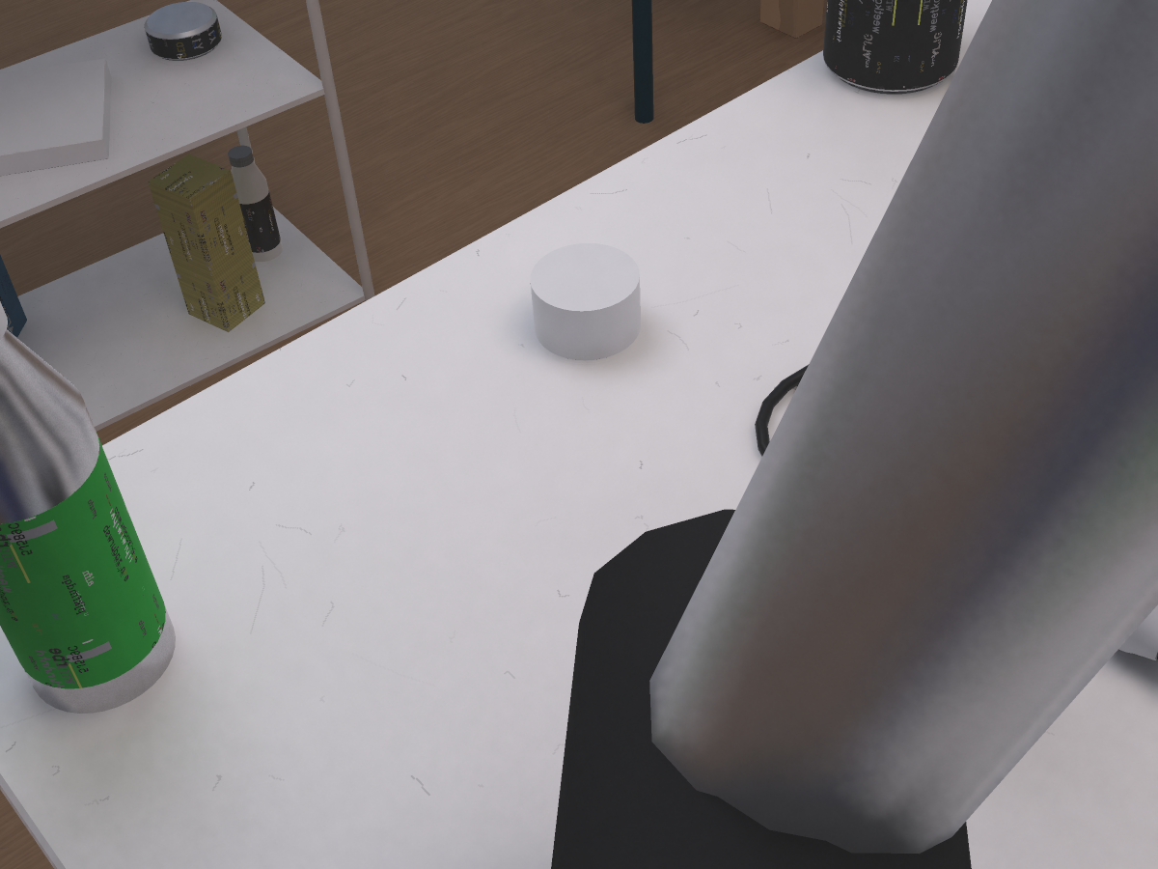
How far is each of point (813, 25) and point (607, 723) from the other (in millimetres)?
2100

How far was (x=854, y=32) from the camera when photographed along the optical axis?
29.99 inches

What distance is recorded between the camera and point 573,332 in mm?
626

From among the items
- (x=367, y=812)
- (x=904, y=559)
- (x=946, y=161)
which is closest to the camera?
(x=946, y=161)

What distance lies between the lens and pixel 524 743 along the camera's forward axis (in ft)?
1.624

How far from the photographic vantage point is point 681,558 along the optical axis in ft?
1.139

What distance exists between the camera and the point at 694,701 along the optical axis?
29.4cm

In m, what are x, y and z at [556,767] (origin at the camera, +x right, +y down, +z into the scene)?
(-0.008, 0.113, 0.488)

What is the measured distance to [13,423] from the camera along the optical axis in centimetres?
42.9

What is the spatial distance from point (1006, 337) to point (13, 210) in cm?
145.2

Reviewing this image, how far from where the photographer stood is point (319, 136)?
6.979 feet

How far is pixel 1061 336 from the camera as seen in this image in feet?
0.651

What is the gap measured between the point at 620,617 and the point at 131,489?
12.34 inches

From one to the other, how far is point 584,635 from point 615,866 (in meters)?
0.080

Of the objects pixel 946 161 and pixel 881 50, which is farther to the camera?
pixel 881 50

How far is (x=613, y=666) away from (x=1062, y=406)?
160 millimetres

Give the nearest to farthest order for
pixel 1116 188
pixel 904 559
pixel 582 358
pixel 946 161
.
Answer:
pixel 1116 188 → pixel 946 161 → pixel 904 559 → pixel 582 358

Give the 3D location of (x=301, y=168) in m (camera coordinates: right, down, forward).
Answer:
(-0.400, -0.383, 2.069)

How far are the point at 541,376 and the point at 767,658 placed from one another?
14.69 inches

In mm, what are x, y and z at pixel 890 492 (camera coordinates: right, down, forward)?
(50, 9, 230)

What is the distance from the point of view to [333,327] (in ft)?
2.171

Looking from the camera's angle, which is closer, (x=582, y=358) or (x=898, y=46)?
(x=582, y=358)

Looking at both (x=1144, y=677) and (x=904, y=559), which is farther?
(x=1144, y=677)
